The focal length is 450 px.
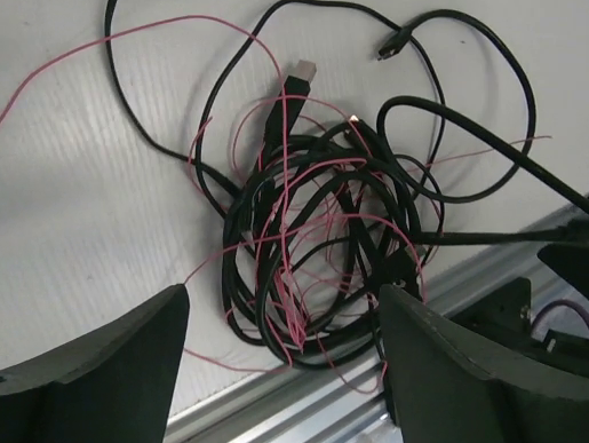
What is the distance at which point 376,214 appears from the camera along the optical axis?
32.6cm

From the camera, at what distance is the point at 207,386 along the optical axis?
0.279 m

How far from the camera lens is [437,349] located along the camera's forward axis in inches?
3.59

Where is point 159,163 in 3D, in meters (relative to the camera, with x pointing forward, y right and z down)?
(0.241, -0.072, -0.031)

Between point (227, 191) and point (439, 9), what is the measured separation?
0.685ft

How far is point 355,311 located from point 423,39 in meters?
0.205

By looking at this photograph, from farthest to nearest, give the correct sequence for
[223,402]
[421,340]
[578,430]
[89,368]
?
[223,402] > [421,340] > [89,368] > [578,430]

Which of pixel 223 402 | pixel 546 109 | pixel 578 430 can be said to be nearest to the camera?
pixel 578 430

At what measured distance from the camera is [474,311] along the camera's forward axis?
414mm

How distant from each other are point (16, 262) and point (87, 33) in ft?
0.373

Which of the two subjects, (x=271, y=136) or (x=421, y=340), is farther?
(x=271, y=136)

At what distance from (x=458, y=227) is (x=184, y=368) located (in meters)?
0.256

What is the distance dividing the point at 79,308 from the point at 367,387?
0.238 meters

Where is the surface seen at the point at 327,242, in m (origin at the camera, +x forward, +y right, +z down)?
(0.301, 0.022, 0.014)

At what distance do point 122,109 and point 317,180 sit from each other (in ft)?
0.393

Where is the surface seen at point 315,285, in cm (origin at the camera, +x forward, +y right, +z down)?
(31.4, 1.4, 4.5)

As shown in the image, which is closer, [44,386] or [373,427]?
[44,386]

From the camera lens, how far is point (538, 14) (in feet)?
1.309

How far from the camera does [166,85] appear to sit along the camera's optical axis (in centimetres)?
23.6

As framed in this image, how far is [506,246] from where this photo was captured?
0.443m

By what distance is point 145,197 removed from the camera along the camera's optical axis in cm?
24.0

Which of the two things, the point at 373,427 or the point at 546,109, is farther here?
the point at 546,109

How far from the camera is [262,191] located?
254mm
